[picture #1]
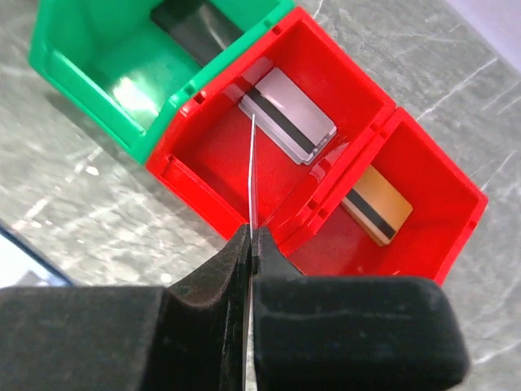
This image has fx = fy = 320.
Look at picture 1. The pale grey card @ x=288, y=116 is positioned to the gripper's right.
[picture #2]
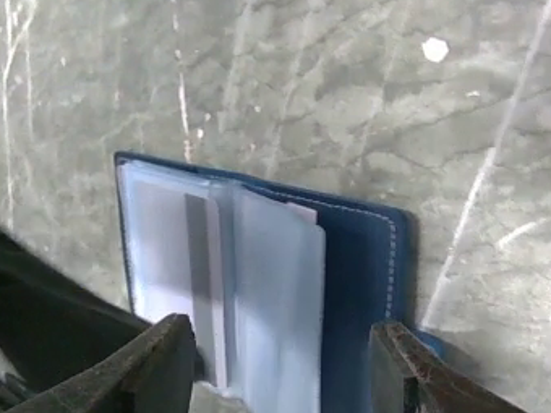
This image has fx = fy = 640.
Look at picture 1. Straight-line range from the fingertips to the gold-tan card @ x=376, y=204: 21.5 centimeters.
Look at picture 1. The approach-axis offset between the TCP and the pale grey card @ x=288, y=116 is 18.2 centimeters.
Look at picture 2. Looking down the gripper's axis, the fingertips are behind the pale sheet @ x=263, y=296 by 5.8 centimeters.
